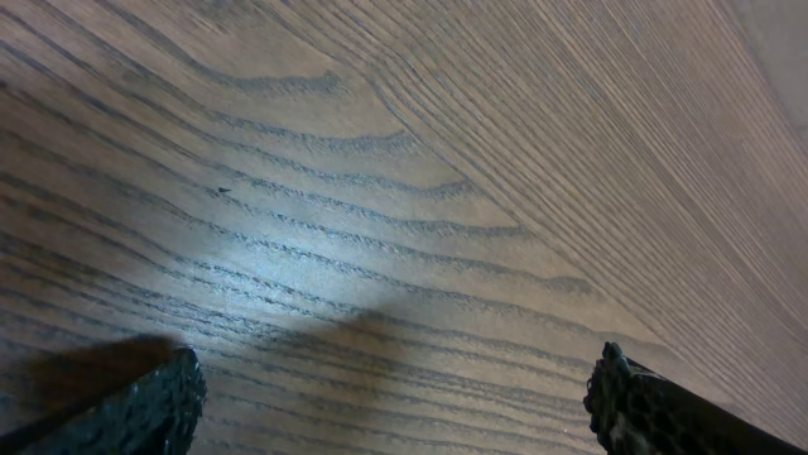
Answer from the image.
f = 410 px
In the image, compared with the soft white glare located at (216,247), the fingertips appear lower.
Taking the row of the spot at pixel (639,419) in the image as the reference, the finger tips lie above it.
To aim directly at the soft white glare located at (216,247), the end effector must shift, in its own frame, up.
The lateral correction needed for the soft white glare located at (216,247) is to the left.
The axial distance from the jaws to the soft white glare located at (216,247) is 2.4 cm.
